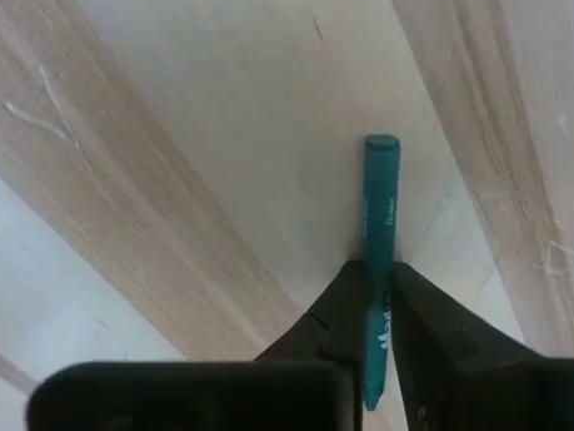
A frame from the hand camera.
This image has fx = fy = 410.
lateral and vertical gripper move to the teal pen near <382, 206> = right 0 cm and up 2 cm
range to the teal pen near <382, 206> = 9 cm
